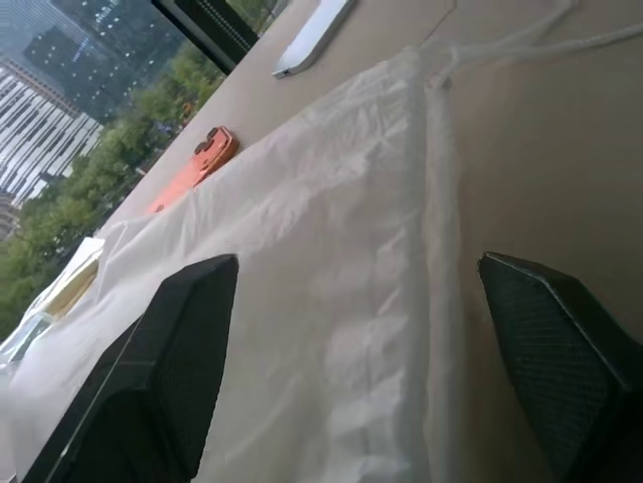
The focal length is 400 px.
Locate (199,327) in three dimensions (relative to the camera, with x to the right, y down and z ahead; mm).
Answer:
(-23, 16, 73)

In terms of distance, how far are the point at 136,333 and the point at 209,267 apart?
2.3cm

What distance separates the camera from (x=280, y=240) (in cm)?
14.0

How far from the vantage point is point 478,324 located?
0.317 ft

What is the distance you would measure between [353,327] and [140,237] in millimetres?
184

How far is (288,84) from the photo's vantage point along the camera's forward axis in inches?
13.34

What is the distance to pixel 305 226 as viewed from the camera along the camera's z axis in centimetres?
13.7

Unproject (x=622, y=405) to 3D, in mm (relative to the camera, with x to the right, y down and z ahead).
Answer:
(42, 23, 55)

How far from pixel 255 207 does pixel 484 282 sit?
11.5 cm

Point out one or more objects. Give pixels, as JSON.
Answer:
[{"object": "gathered hem", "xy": [422, 252]}]

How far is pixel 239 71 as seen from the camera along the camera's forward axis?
0.525m

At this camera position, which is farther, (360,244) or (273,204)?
(273,204)

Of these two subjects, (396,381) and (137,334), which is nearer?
(137,334)

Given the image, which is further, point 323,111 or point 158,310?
point 323,111

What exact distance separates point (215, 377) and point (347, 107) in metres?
0.135

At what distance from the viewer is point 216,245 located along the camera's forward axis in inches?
7.40

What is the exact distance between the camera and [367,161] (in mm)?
141

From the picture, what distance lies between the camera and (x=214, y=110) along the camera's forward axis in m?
0.486
